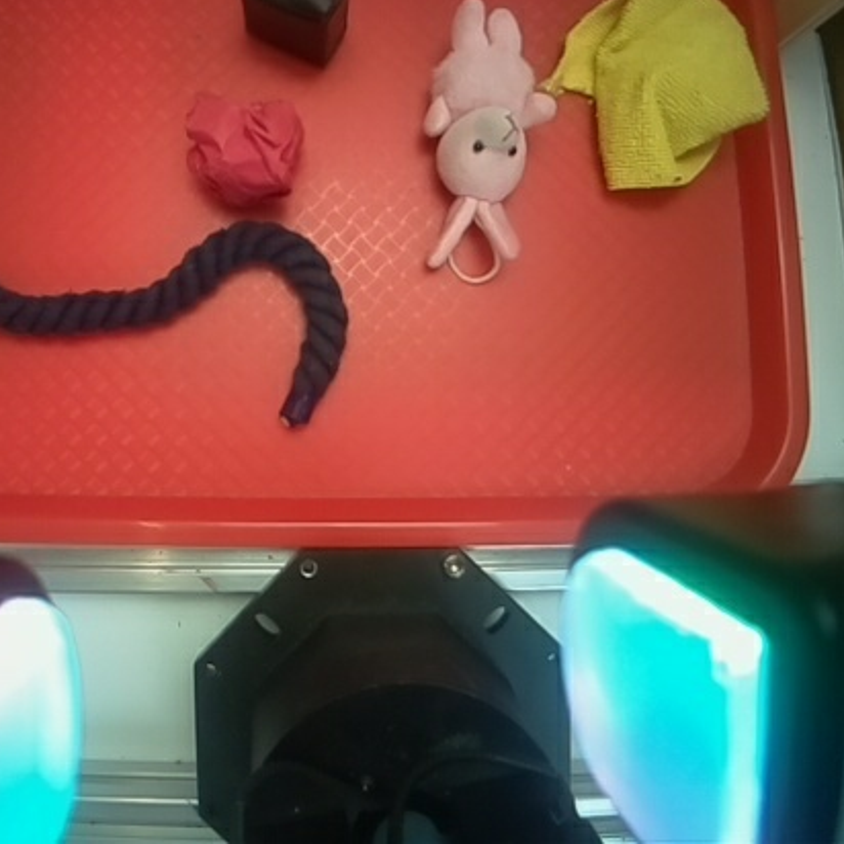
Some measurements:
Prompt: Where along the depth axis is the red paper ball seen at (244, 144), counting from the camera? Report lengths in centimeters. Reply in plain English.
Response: The depth of the red paper ball seen at (244, 144) is 25.0 cm.

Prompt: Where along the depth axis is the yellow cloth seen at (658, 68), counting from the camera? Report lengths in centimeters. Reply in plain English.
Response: The depth of the yellow cloth seen at (658, 68) is 27.0 cm.

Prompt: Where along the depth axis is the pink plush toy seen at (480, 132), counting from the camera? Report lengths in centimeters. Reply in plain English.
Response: The depth of the pink plush toy seen at (480, 132) is 26.2 cm.

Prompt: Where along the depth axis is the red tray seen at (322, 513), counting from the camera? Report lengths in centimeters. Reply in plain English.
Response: The depth of the red tray seen at (322, 513) is 27.6 cm.

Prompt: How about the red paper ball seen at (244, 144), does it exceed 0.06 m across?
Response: no

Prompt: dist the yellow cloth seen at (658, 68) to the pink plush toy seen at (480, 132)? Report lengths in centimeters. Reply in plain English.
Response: The yellow cloth seen at (658, 68) and the pink plush toy seen at (480, 132) sit about 8.3 cm from each other.

